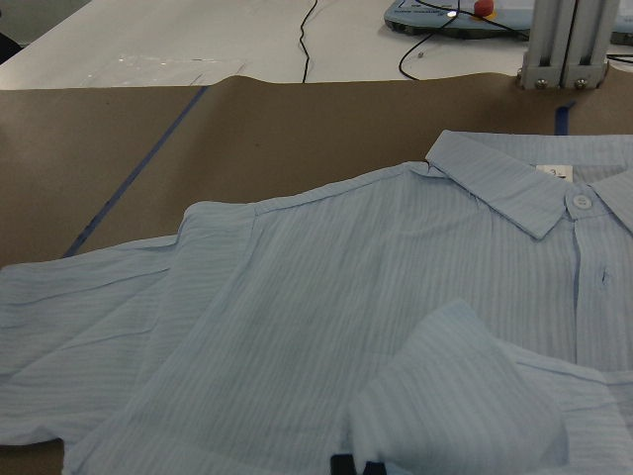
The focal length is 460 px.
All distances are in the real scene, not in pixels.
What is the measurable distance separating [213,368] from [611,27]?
40.8 cm

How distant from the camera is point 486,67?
67.2 centimetres

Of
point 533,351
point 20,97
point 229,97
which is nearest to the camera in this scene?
point 533,351

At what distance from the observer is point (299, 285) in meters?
0.334

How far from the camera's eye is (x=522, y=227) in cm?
32.8

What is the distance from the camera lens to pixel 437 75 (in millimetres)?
684

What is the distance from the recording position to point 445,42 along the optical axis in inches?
29.18

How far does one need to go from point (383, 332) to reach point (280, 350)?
68 millimetres

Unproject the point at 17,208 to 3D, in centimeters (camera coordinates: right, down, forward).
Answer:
(-31.5, -2.9, 47.9)

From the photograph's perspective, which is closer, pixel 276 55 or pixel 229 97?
pixel 229 97

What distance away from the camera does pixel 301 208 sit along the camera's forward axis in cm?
38.9

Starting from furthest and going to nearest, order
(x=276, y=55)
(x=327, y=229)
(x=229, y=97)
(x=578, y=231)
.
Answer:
(x=276, y=55) > (x=229, y=97) > (x=327, y=229) > (x=578, y=231)

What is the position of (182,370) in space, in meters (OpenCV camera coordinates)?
(-0.090, 0.089, 0.304)

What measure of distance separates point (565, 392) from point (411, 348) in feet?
0.340

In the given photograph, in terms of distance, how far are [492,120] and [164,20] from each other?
932 mm

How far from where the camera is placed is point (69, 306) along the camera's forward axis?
367 millimetres

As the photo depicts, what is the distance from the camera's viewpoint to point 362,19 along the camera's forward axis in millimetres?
860

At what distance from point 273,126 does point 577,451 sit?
38.4cm

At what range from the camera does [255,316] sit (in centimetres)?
32.3

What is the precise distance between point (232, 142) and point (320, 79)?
321mm

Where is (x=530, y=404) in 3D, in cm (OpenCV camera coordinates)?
(9.2, 7.3, 19.8)

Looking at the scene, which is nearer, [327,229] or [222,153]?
[327,229]

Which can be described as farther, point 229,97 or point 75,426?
point 229,97
